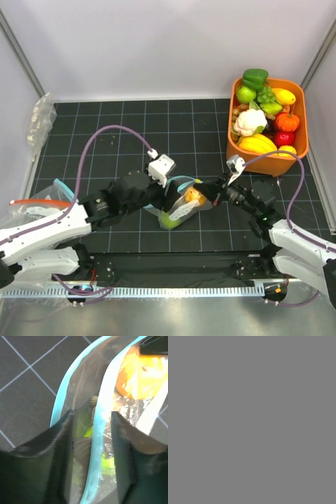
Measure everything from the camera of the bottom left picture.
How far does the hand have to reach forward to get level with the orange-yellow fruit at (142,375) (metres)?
0.04 metres.
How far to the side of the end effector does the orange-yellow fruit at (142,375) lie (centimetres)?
Right 5 centimetres.
